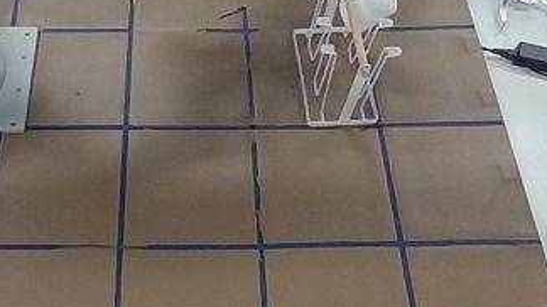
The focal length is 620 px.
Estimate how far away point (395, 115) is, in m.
1.185
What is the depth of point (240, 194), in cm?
111.2
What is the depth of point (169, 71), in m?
1.243
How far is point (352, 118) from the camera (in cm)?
117.9
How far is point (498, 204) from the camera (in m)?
1.088
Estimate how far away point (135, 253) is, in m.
1.056
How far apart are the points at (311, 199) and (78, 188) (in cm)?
41.5
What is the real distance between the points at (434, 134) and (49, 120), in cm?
72.5
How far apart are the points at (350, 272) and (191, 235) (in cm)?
27.2
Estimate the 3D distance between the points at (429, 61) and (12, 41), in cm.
84.3
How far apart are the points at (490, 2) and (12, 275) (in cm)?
119.2
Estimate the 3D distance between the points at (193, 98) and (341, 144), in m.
0.296
